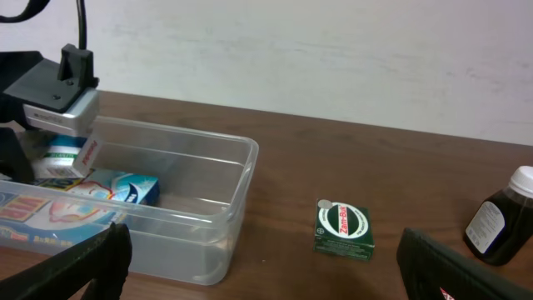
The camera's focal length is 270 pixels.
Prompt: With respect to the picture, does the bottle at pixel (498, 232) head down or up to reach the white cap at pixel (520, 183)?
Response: Up

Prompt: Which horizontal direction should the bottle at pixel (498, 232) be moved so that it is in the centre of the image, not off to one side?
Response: Left

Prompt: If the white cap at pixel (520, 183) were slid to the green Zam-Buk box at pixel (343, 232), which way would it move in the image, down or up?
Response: Down

